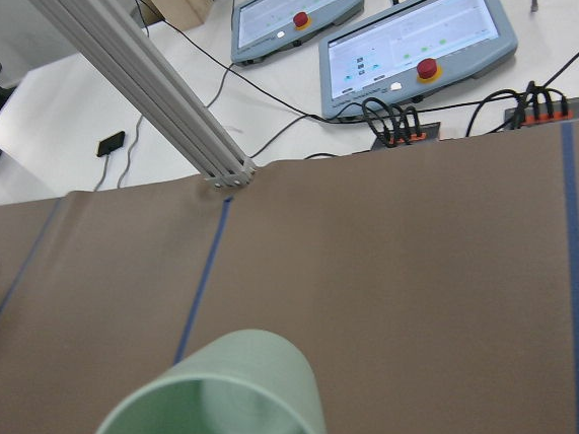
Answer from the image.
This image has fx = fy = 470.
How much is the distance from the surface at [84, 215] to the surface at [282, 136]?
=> It comes to 12.3 inches.
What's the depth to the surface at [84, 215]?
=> Around 25.3 inches.
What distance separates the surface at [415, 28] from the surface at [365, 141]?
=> roughly 8.3 inches
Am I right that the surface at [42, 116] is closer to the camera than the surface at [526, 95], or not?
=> No.
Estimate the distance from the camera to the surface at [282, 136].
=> The depth is 28.9 inches.
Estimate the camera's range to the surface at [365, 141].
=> 25.8 inches.
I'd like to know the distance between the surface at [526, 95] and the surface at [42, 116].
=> Estimated: 39.0 inches.
